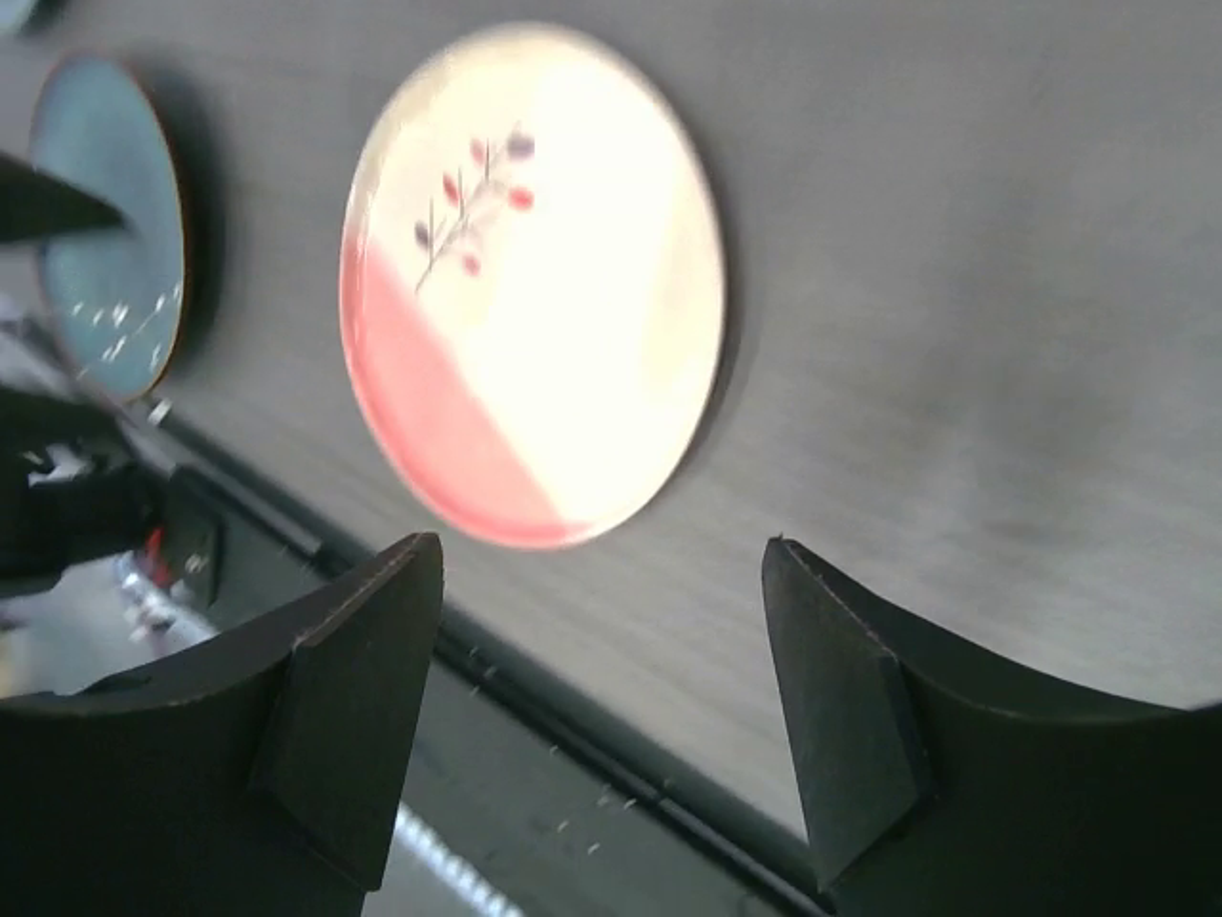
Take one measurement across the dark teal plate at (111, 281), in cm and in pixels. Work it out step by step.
Real span ≈ 20.9 cm
Edges: (100, 58), (118, 402)
Apparent span = √((118 − 100)² + (402 − 58)²) = 344 px
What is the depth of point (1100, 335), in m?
0.212
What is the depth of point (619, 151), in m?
0.286
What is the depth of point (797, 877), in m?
0.302
